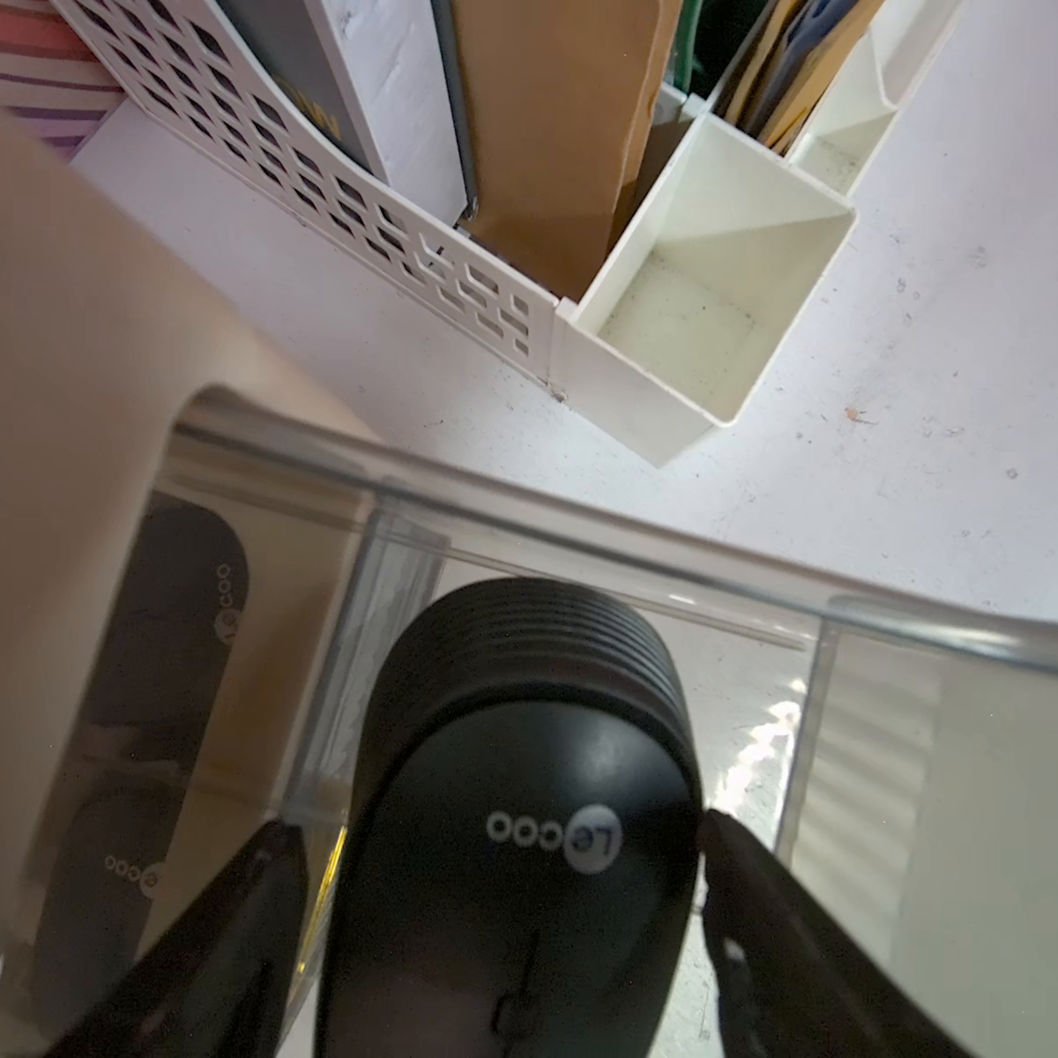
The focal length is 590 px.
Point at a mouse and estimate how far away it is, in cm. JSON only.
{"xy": [526, 695], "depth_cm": 8.7}
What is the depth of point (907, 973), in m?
0.114
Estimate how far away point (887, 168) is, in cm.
28.9
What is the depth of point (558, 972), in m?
0.090
